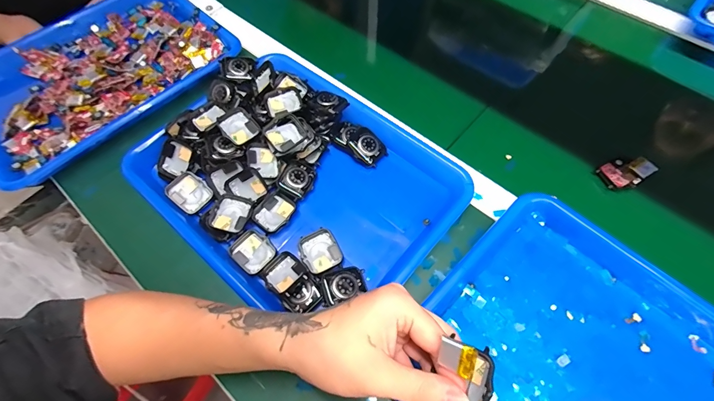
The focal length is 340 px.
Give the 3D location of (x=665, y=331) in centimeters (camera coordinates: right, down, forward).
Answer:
(28.3, 12.0, 31.6)

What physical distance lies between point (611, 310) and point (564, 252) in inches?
2.53

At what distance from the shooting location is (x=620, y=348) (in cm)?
31.1

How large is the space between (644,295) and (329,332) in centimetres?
31.0

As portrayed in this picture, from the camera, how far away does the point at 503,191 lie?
0.399 metres

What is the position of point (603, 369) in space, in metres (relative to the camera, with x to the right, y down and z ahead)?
(0.218, 0.149, 0.305)

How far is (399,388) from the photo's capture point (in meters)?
0.208

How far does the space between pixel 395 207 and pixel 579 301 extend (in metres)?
0.200

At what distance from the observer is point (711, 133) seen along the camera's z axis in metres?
0.818

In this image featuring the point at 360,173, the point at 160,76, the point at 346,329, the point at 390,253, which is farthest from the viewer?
the point at 160,76

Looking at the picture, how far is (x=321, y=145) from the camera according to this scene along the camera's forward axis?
0.407 meters

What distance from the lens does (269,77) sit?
42.6 cm

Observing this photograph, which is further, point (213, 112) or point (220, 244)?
point (213, 112)

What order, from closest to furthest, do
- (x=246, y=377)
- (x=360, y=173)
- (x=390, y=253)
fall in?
1. (x=246, y=377)
2. (x=390, y=253)
3. (x=360, y=173)

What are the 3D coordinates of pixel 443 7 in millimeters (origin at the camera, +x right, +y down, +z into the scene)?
(179, -400, 716)

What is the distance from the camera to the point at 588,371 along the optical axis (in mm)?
304

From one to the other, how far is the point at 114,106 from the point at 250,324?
0.366 metres

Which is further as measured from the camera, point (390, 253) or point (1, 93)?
point (1, 93)

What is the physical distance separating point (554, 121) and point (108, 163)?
1.004m

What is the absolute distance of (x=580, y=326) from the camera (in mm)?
318

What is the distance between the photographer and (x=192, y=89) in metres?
0.464

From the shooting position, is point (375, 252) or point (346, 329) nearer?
point (346, 329)
